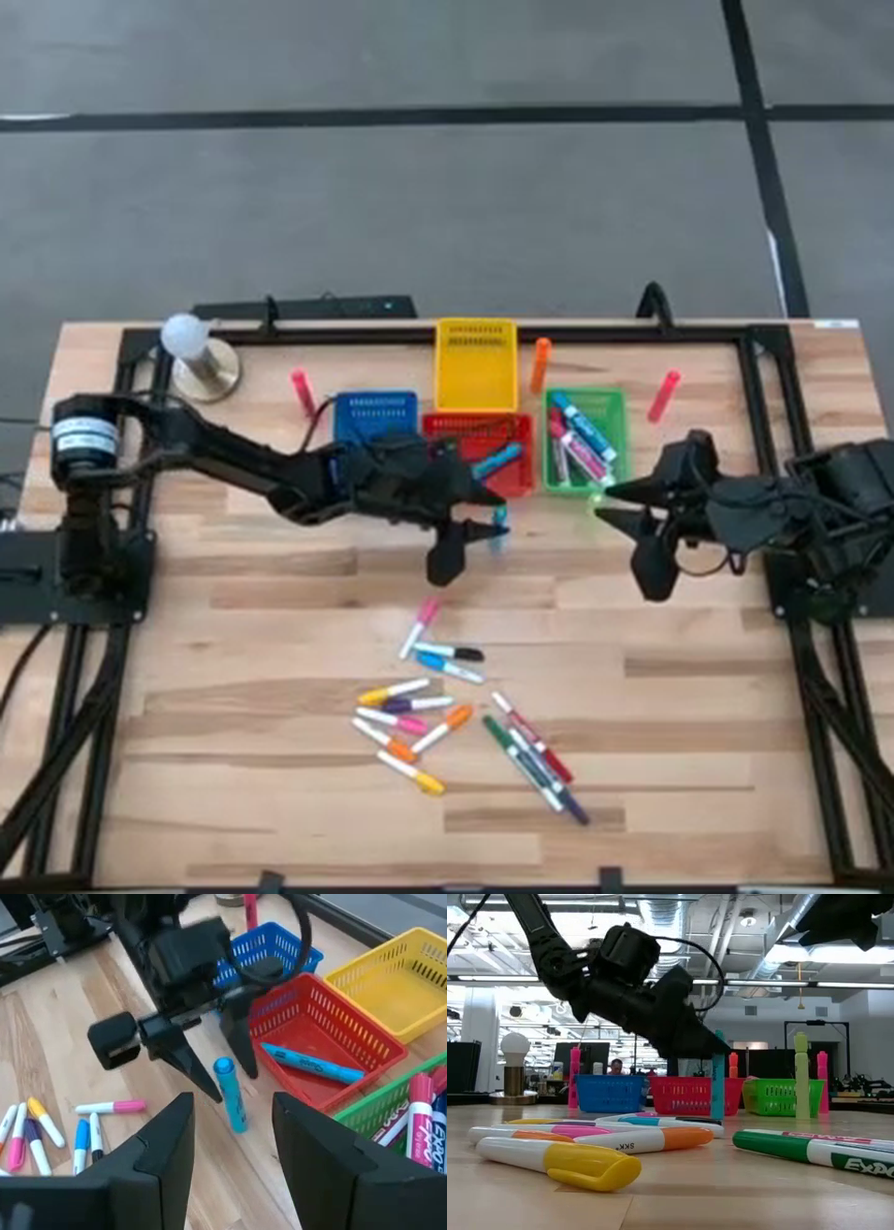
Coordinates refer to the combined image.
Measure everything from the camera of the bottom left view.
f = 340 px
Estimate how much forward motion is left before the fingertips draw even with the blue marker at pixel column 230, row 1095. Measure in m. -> Close to 0.161 m.
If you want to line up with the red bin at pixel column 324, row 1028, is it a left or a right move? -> Looks like right.
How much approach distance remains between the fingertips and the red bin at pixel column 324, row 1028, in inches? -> Around 11.5 in forward.
